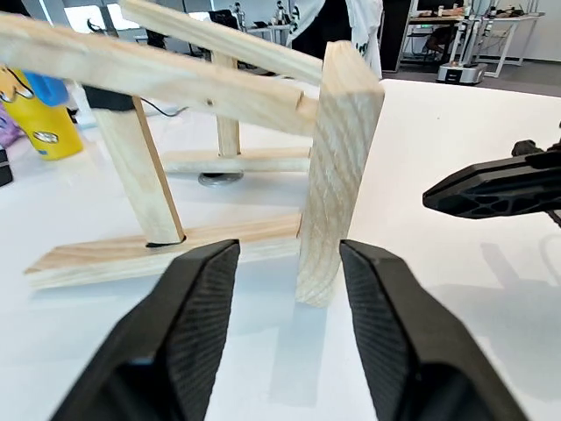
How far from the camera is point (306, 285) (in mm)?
176

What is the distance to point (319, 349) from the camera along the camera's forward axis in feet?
0.546

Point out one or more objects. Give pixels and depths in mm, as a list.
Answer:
- short round crossbar (136, 167): 168 mm

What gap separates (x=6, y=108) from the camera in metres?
0.405

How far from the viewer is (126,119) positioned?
148mm

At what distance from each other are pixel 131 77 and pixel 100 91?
2.3 centimetres

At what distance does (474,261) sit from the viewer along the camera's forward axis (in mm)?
215

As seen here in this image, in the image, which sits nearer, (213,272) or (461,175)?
(213,272)

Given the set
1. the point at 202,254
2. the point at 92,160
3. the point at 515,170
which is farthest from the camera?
the point at 92,160

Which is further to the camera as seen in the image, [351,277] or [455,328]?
[351,277]

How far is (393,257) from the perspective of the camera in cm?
7.5

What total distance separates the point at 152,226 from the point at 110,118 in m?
0.077

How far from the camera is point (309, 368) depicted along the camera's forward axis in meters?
0.158

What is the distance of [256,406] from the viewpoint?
14.4 cm

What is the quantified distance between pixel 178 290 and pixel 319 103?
0.092 metres

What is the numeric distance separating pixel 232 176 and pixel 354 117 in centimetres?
26.4

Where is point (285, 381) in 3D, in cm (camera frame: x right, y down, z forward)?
(-0.1, 8.8, 15.4)

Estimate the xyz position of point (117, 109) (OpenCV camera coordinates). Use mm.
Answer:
(-90, -65, 143)
